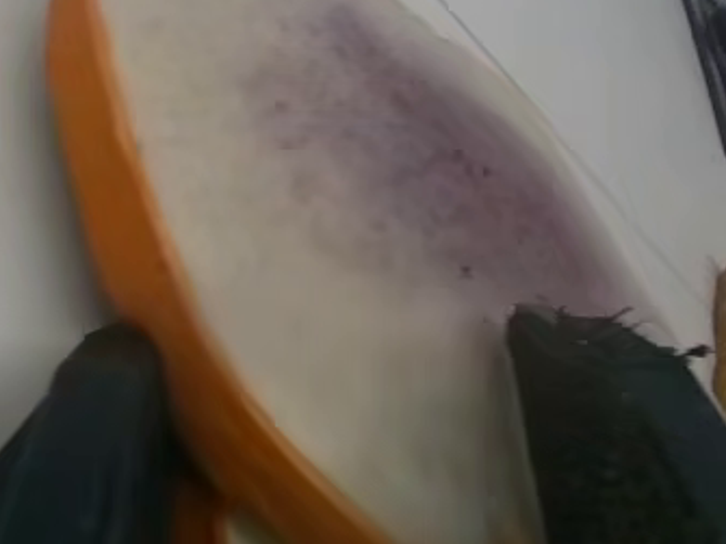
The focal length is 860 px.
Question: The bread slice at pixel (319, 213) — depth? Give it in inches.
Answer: Roughly 4.2 inches.

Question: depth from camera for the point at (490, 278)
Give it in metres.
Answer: The depth is 0.128 metres.

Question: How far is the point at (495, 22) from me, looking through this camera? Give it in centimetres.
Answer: Looks like 26.4 centimetres.

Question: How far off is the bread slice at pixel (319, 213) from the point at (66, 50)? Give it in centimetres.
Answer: The distance is about 3.6 centimetres.

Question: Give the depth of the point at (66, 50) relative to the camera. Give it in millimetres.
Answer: Roughly 99 millimetres.

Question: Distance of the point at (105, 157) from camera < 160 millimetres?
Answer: yes

